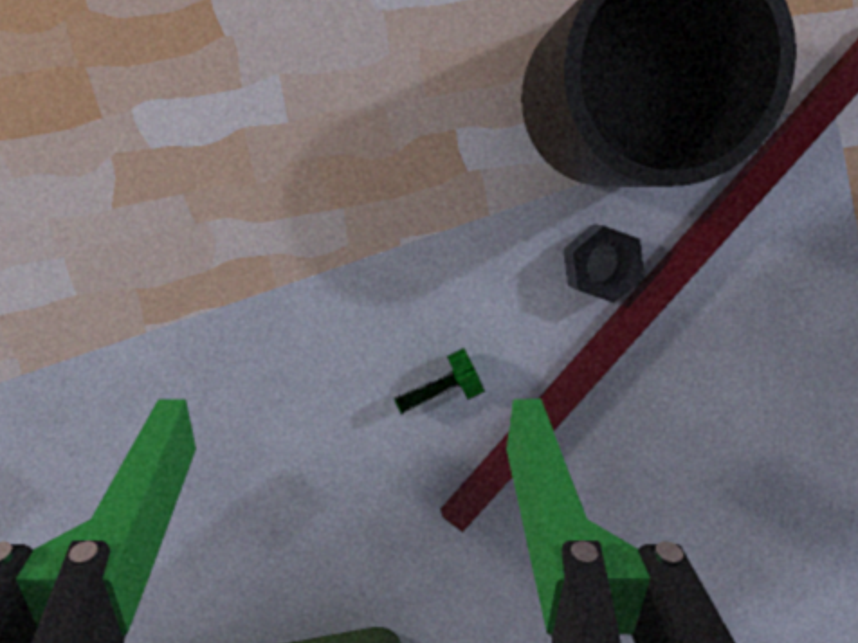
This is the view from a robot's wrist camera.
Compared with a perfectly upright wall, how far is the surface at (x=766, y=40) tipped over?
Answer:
Roughly 0°.
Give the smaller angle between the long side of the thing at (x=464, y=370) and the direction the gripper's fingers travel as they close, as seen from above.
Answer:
Roughly 26°.
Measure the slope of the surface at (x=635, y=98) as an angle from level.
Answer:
Roughly 0°.
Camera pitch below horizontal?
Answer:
Roughly 78°.
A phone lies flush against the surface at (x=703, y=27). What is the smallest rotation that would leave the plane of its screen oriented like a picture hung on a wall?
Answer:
Roughly 1°.
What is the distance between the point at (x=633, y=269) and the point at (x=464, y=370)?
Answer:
Roughly 5.5 centimetres.
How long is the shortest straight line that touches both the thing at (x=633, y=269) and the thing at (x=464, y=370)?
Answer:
Roughly 3.6 centimetres.
